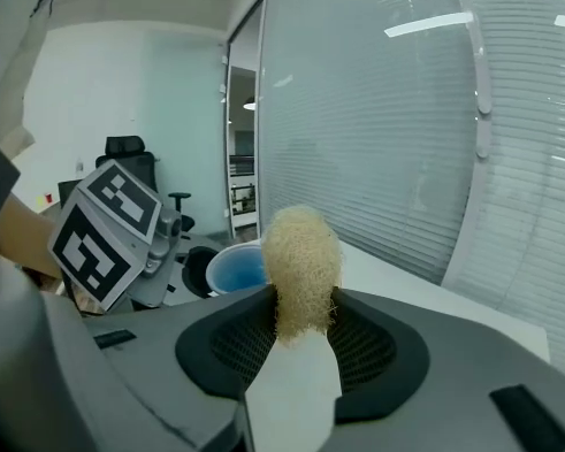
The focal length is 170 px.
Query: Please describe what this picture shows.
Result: A gripper with dark, textured pads holds a tan, fibrous object with a white lower part, in a room with a blue container, a black office chair, a device bearing black-and-white square markers, and glass panels with blinds.
Query: How far is the surface at column 231, row 178 from me, looking through this camera in inches?
Result: 80.7 inches
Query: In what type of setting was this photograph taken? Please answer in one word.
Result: Office
Query: How far away does the tan scrub sponge at pixel column 302, row 274 sit from the point where this was shot in inches?
Result: 4.0 inches
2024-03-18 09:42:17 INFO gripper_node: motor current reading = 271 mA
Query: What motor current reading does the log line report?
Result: 271 mA
